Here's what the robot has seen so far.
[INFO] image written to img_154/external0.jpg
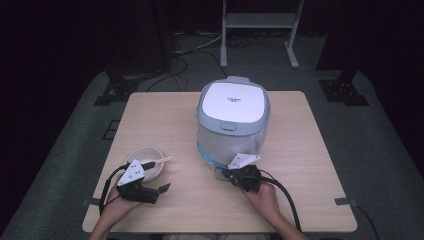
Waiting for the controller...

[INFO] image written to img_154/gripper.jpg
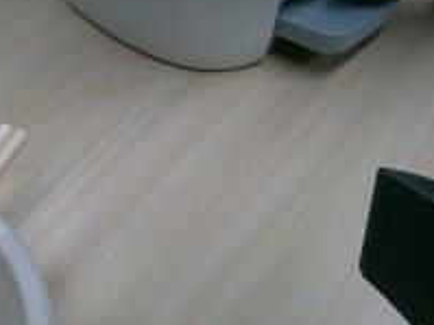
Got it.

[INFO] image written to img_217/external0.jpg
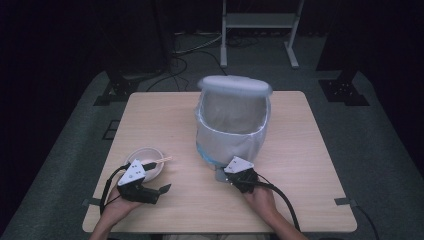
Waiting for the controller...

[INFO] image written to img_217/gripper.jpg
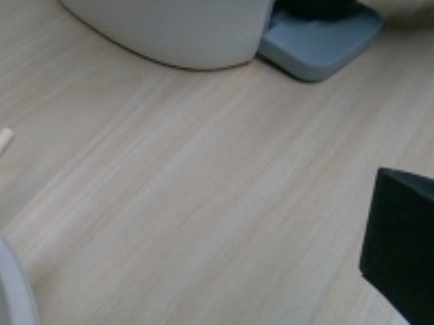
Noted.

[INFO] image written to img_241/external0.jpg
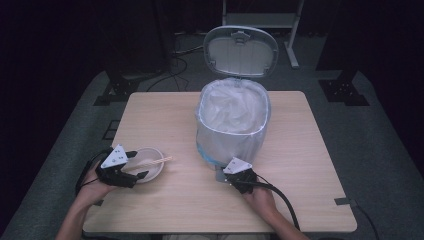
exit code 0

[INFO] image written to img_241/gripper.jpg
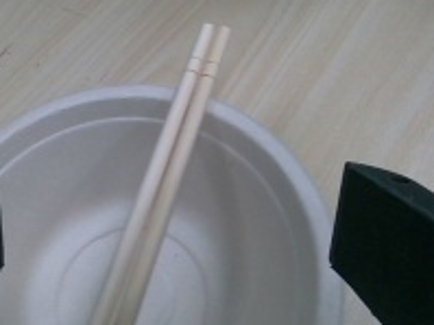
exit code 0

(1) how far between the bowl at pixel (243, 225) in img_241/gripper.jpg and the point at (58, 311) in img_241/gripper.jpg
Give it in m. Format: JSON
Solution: {"result_m": 0.078}
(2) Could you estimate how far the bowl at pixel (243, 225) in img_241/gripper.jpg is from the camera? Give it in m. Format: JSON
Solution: {"result_m": 0.169}
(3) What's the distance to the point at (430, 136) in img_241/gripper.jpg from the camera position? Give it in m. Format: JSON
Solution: {"result_m": 0.213}
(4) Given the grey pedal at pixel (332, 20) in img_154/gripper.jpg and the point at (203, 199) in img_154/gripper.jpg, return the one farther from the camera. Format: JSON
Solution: {"result": "grey pedal at pixel (332, 20) in img_154/gripper.jpg"}
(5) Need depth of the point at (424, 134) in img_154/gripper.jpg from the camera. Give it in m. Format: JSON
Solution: {"result_m": 0.239}
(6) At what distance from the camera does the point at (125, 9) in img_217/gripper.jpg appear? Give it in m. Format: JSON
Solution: {"result_m": 0.245}
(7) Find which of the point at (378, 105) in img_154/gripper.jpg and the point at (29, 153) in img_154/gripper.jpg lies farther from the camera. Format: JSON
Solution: {"result": "point at (378, 105) in img_154/gripper.jpg"}
